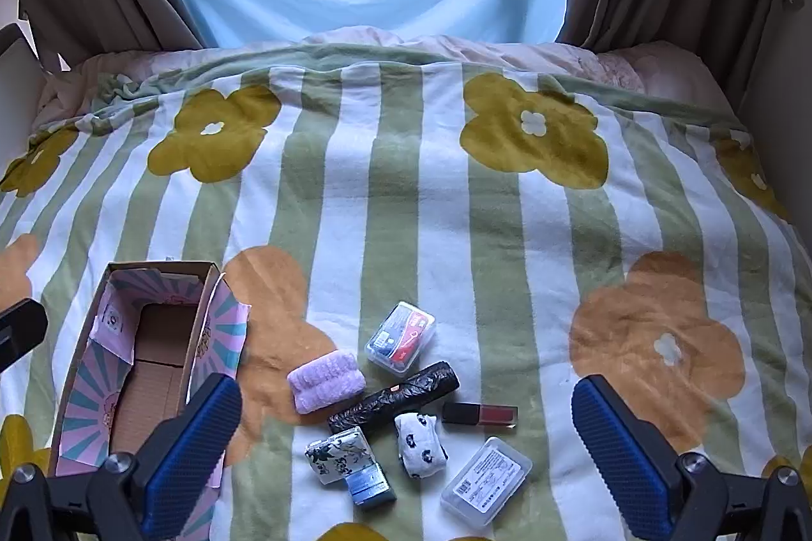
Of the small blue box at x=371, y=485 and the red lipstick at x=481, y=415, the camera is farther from the red lipstick.
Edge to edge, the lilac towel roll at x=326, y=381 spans 5.2 cm.
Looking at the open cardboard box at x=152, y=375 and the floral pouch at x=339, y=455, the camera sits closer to the floral pouch.
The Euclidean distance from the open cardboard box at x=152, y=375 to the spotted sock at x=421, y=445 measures 34.7 cm.
